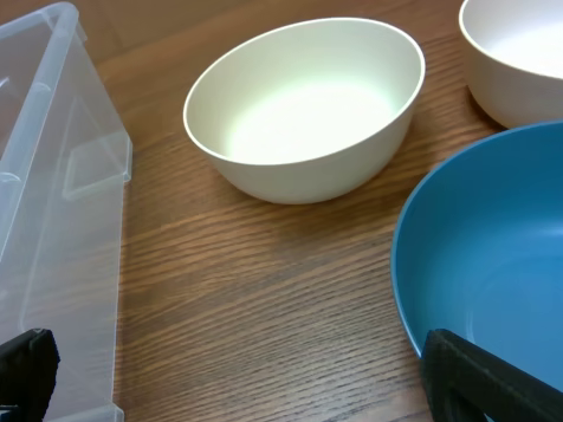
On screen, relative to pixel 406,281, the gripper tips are lower.
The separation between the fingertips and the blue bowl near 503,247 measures 8 inches.
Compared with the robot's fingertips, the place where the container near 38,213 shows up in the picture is higher.
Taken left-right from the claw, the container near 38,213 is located 4 inches left.
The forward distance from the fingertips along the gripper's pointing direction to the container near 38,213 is 4 inches.
